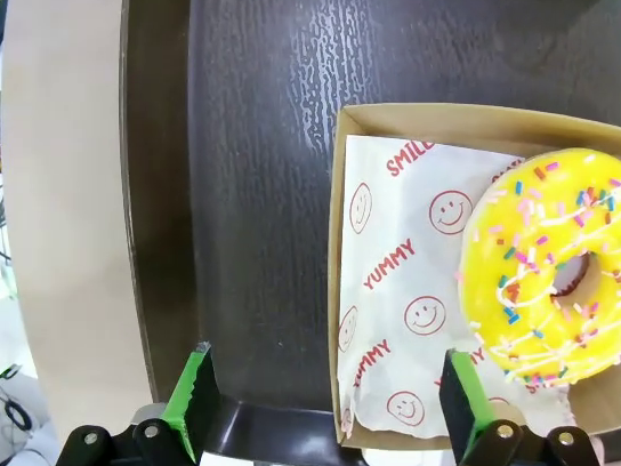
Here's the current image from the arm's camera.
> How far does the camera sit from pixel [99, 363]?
18.2in
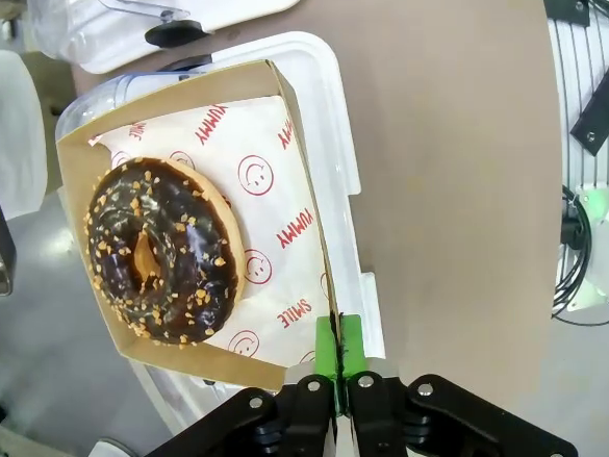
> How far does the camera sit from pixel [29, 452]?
116.1in
